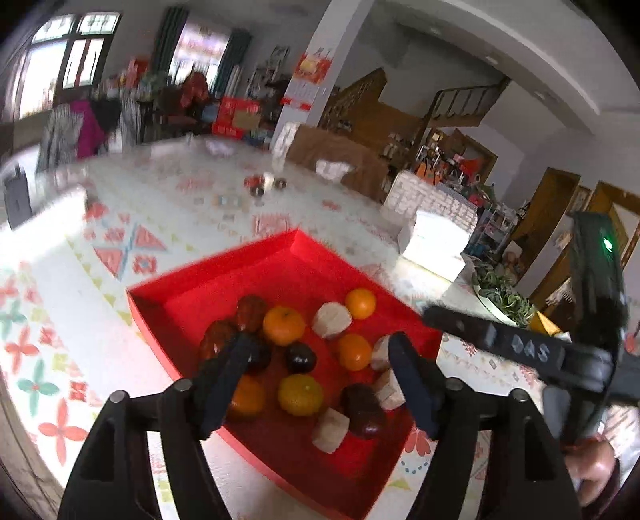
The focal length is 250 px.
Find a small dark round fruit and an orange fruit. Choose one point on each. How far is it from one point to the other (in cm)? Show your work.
Small dark round fruit: at (301, 360), depth ≈ 18.4 cm
Orange fruit: at (301, 396), depth ≈ 15.2 cm
Difference in the image plane ≈ 1.6 cm
Depth difference = 18.4 - 15.2 = 3.2 cm
Total distance = √(difference in the image plane² + depth difference²) = √(1.6² + 3.2²) = 3.6 cm
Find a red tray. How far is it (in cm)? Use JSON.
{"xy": [290, 269], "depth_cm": 30.2}
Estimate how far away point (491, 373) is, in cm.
28.2
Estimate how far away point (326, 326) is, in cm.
22.5
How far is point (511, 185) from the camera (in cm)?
346.4
